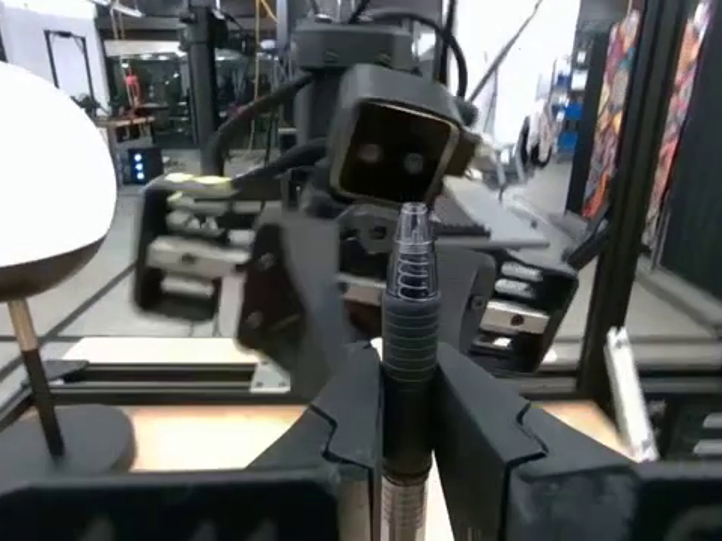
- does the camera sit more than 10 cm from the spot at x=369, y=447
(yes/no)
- no
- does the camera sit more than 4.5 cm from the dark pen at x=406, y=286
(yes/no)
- yes
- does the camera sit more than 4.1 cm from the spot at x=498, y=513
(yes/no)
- yes
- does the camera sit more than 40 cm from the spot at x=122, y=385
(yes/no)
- yes
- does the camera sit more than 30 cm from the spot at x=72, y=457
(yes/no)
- yes
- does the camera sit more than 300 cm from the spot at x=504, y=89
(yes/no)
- yes
